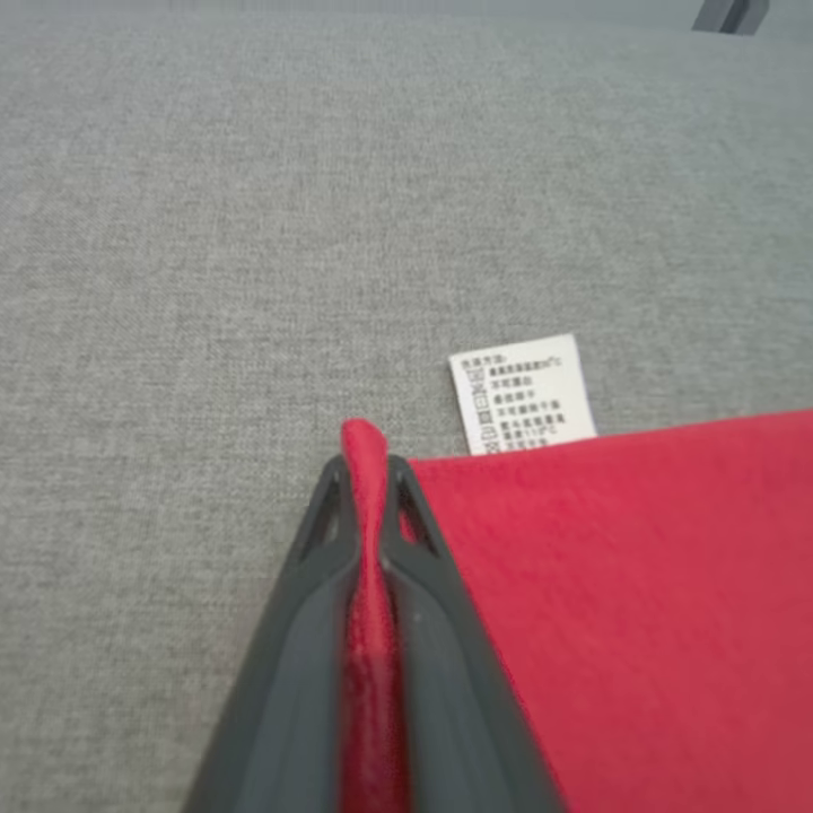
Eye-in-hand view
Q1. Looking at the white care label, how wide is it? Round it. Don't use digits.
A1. Three centimetres

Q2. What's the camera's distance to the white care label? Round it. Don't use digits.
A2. Eleven centimetres

